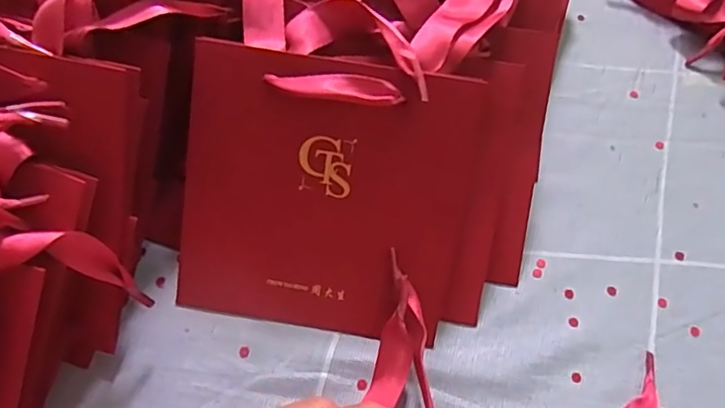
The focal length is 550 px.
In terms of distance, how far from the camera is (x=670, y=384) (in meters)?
0.288

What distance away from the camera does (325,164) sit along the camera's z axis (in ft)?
0.889

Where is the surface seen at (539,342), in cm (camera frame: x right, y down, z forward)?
(9.4, 7.4, 29.5)

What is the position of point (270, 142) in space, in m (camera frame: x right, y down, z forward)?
(-0.045, -0.030, 0.270)

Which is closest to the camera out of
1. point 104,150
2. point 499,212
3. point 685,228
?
point 104,150

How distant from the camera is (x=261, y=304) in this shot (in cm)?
29.2

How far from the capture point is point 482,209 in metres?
0.282

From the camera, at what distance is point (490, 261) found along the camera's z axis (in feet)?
0.968

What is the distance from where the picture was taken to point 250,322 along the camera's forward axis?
0.964ft

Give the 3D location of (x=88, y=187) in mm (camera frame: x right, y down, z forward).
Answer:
(-116, -7, 234)

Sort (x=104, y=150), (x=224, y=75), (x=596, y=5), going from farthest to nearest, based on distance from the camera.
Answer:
(x=596, y=5) > (x=224, y=75) > (x=104, y=150)

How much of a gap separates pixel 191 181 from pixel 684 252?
0.283m

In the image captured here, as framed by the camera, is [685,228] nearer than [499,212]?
No

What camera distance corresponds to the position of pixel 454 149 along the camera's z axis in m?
0.267

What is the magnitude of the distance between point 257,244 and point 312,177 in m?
0.046

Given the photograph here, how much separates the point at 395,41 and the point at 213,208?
4.81 inches

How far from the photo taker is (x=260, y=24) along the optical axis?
269 mm

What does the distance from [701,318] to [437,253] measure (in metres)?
0.159

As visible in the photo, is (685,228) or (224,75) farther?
(685,228)

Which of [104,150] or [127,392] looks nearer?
[104,150]

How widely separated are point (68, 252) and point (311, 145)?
11.5 cm

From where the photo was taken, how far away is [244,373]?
0.280 metres

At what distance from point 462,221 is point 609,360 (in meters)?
0.111
